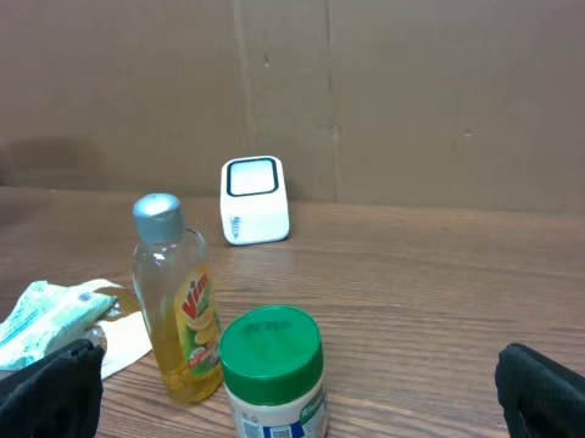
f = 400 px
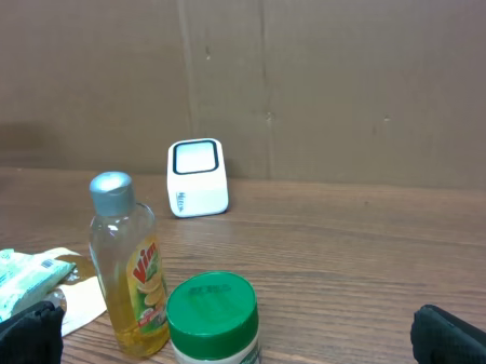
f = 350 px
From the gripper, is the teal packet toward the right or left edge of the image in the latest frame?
Left

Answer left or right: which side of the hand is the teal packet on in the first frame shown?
Left

